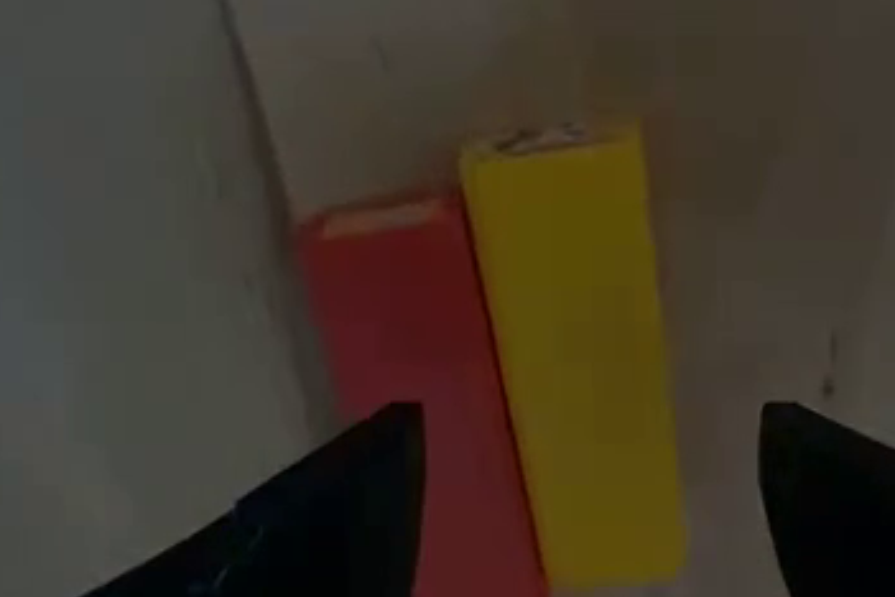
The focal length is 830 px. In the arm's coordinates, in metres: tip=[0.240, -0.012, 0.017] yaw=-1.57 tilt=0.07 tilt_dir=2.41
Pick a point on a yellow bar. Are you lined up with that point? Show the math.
Yellow bar: at (574, 353)
Spot straight below the gripper: (596, 376)
Error right in the picture ≈ -0.003 m
Error up in the picture ≈ 0.004 m
Picture right, in the arm's axes = (cos(yaw), sin(yaw)) = (cos(-1.57), sin(-1.57)) = (0.001, -1.000)
Picture up, in the arm's axes = (-sin(yaw), cos(yaw)) = (1.000, 0.001)
Move = error right × picture right + error up × picture up = -0.003 × (0.001, -1.000) + 0.004 × (1.000, 0.001) = (0.004, 0.003) m
Target = tip + move = (0.240, -0.012) + (0.004, 0.003) = (0.244, -0.009) m
Distance to move = √(0.004² + 0.003²) = 0.005 m
Lined up (within 0.02 m)? 0.005 < 0.02, so yes
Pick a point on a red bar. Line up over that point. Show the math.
Red bar: at (437, 350)
Spot straight below the gripper: (596, 376)
Error right in the picture ≈ -0.023 m
Error up in the picture ≈ 0.004 m
Picture right, in the arm's axes = (cos(yaw), sin(yaw)) = (cos(-1.57), sin(-1.57)) = (0.001, -1.000)
Picture up, in the arm's axes = (-sin(yaw), cos(yaw)) = (1.000, 0.001)
Move = error right × picture right + error up × picture up = -0.023 × (0.001, -1.000) + 0.004 × (1.000, 0.001) = (0.004, 0.023) m
Target = tip + move = (0.240, -0.012) + (0.004, 0.023) = (0.244, 0.011) m
Distance to move = √(0.004² + 0.023²) = 0.023 m
Lined up before moving (within 0.02 m)? 0.023 ≥ 0.02, so no
